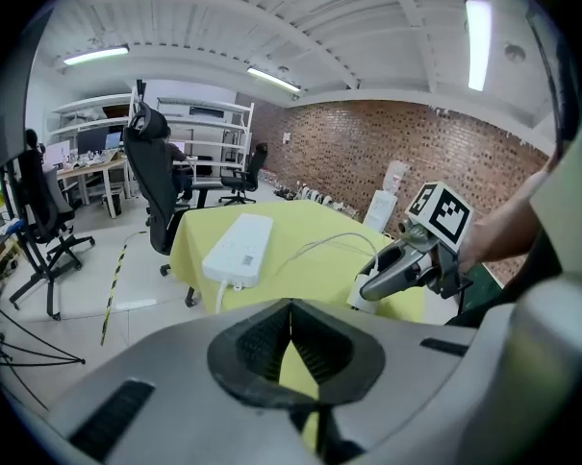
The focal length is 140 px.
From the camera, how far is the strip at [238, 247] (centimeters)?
roughly 24.6 cm
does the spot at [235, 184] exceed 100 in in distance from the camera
no
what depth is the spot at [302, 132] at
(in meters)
roughly 3.175 m
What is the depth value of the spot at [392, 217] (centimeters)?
roughly 212.1 cm
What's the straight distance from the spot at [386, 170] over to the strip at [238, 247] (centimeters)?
roughly 266.2 cm
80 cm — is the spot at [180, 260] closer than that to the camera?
yes
